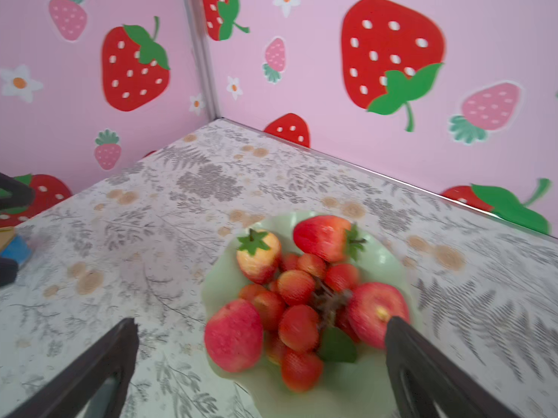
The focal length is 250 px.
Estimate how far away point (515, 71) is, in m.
0.342
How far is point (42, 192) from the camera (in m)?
0.560
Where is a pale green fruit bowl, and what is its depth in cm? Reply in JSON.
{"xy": [352, 394], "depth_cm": 22.6}
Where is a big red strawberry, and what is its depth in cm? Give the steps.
Pixel: (392, 40)
Edges: (341, 40), (433, 80)
Size in pixels = √((433 - 341)² + (80 - 40)²) = 100 px
True size ≈ 17.2 cm
Depth = focal length · true size / size in pixels = 250 · 17.2 / 100 = 43.0 cm
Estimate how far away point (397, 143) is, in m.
0.490
